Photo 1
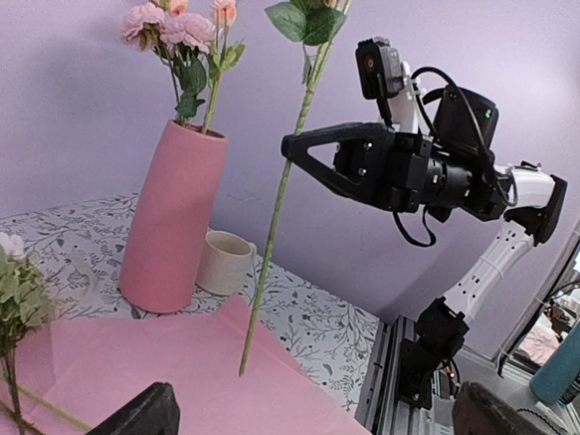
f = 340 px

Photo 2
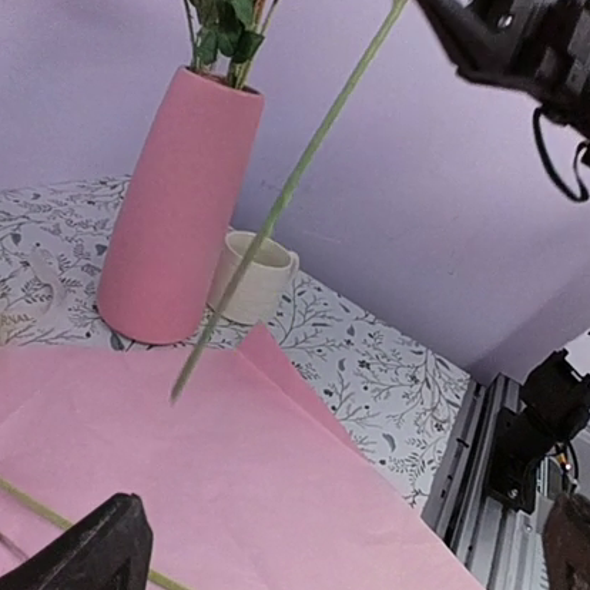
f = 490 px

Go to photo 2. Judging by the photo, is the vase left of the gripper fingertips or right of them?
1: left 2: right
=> 1
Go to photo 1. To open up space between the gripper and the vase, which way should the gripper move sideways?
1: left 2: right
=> 2
